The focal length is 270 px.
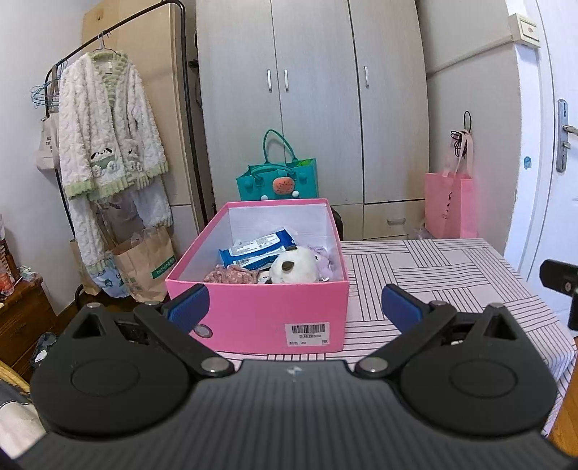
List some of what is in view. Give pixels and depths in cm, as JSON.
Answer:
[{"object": "fluffy robe", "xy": [108, 145], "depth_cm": 88.0}, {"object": "floral pink cloth", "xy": [231, 275], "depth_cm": 38.5}, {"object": "white plush toy", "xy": [294, 268], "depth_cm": 37.2}, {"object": "striped tablecloth", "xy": [452, 275], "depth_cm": 42.8}, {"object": "blue wipes pack", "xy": [258, 250], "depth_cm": 46.3}, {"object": "teal felt bag", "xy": [278, 181], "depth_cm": 98.8}]

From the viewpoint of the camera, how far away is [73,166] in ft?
2.421

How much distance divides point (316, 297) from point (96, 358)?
9.20 inches

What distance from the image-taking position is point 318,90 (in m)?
1.067

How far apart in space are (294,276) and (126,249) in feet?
3.854

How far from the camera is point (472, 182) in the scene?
758 millimetres

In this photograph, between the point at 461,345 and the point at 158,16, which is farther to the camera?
the point at 158,16

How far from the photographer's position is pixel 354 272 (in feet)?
1.553

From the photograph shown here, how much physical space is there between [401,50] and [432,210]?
74.9 centimetres

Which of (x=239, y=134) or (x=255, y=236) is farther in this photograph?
(x=239, y=134)

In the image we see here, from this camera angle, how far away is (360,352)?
0.300 m

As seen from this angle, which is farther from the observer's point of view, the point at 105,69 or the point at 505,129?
the point at 105,69

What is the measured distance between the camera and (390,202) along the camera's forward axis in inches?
49.47

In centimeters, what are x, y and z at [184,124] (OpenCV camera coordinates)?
(-55.0, -50.8, 123.5)

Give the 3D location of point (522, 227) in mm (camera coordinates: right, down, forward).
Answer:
(693, 10, 589)

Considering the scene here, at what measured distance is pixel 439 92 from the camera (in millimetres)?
1002

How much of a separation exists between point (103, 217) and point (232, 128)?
1004mm

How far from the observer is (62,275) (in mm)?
1142
